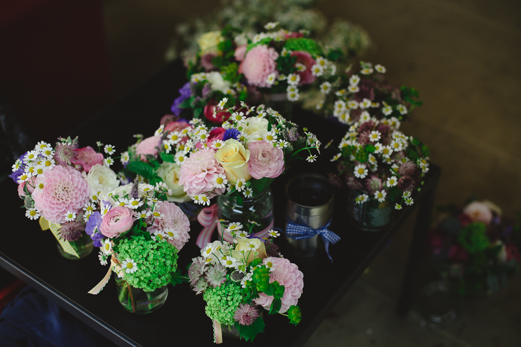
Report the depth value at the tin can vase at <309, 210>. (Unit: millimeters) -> About 1066 mm.
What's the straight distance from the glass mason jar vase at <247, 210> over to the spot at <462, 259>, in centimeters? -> My estimate is 63.5 cm.
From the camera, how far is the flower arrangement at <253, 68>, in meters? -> Somewhere near 1.251 m.
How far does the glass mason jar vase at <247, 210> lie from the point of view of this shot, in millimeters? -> Looks like 1076 mm.
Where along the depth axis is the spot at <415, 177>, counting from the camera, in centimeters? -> 111.6 cm, roughly.
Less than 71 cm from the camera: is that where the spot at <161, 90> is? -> no
